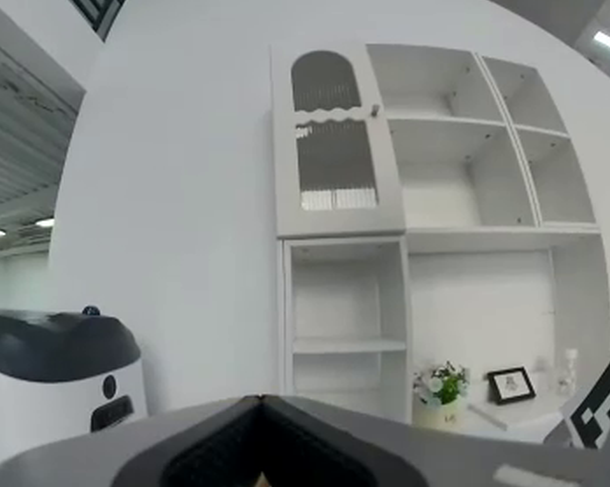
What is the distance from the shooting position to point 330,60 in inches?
28.79

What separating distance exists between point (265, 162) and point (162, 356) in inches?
30.42

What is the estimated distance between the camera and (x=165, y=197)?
90.4 cm

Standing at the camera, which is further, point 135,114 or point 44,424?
point 135,114

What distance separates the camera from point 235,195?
0.88 metres

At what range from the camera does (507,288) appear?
31.92 inches

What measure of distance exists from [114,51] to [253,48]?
97.5 centimetres

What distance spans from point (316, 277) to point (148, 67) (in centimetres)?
136.3

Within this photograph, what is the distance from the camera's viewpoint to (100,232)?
894 mm

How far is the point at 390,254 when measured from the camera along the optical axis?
681 mm

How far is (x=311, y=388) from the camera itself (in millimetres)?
739

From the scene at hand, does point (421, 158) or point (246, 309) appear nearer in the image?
point (246, 309)

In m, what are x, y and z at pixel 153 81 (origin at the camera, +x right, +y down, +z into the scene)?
(-0.712, -0.821, 1.073)

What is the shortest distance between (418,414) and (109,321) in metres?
0.81

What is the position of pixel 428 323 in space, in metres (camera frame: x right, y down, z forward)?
(0.399, 0.246, 0.795)

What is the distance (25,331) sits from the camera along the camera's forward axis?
0.974 ft

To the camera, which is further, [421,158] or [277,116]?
[421,158]

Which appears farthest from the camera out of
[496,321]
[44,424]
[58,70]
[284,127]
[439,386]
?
[58,70]

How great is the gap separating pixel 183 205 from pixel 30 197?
3486mm

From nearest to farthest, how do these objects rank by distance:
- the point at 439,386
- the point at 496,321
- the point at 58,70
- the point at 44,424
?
the point at 44,424 → the point at 439,386 → the point at 496,321 → the point at 58,70

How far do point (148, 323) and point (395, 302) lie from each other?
801 mm

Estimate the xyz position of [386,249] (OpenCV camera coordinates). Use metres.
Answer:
(0.209, 0.014, 0.675)

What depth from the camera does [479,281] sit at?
821 mm
